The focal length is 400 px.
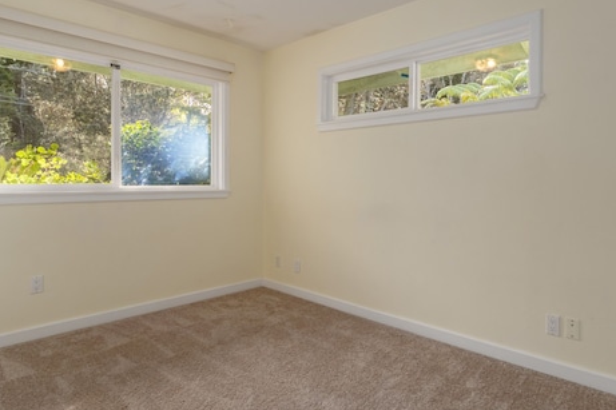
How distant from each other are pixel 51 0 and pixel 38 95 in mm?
659

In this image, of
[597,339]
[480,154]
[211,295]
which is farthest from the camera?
[211,295]

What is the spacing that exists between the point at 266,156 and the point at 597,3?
9.99ft

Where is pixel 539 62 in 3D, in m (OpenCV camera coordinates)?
(1.35, -0.83, 2.15)

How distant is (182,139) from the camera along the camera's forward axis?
3749mm

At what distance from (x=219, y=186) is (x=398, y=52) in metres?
2.07

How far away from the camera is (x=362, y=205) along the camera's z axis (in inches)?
128

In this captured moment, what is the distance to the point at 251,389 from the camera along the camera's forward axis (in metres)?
2.21

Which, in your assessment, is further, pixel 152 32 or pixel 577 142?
pixel 152 32

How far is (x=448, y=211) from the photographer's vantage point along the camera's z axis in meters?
2.65

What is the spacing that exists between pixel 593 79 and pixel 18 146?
3638 mm

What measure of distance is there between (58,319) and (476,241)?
2.97 m

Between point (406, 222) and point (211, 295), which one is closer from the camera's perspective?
point (406, 222)

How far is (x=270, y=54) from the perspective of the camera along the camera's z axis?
4.06 metres

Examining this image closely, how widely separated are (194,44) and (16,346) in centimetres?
261

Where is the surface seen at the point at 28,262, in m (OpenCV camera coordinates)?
(-1.87, 0.38, 2.97)

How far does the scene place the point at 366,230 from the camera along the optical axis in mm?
3225

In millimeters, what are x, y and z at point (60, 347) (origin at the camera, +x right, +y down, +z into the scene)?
(-1579, 919, 2837)

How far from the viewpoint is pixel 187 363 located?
8.35 feet

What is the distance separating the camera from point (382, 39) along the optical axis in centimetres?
301

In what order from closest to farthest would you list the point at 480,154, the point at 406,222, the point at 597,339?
the point at 597,339 < the point at 480,154 < the point at 406,222

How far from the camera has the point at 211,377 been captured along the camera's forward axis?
2367mm

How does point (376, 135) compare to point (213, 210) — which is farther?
point (213, 210)
